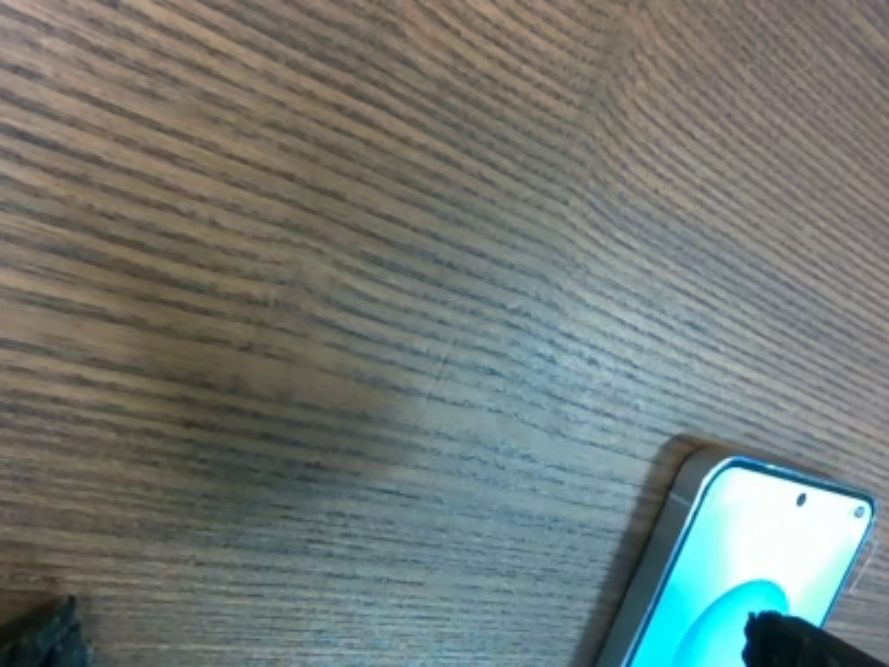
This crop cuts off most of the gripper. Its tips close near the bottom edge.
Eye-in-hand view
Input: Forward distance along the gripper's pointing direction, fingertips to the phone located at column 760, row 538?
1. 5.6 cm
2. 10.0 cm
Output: 1. 5.6 cm
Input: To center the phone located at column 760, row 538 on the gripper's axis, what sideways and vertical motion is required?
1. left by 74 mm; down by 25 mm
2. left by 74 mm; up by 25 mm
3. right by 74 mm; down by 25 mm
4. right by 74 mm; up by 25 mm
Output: 3. right by 74 mm; down by 25 mm
